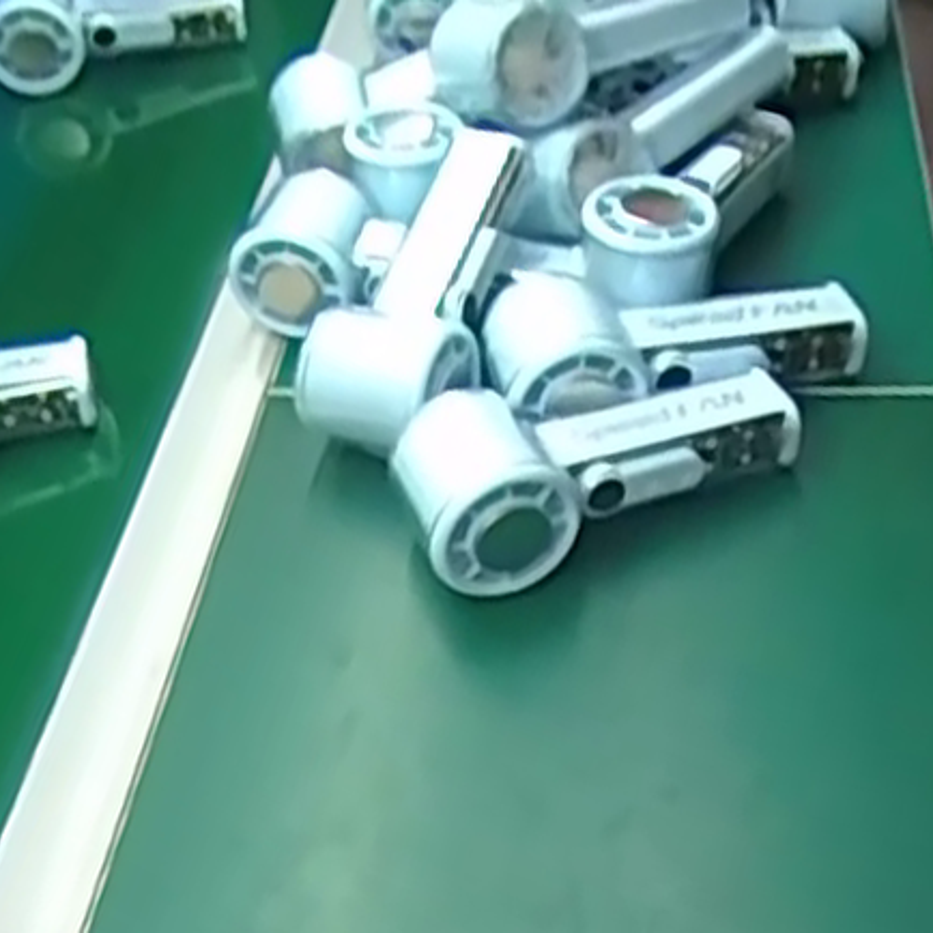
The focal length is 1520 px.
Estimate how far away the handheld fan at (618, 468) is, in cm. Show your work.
Opposite edges: (424, 546), (777, 380)
Real size ≈ 14.6 cm
Apparent size = √((777 − 424)² + (546 − 380)²) = 390 px
Distance = focal length × real size / apparent size = 1520 × 14.6 / 390 = 56.9 cm
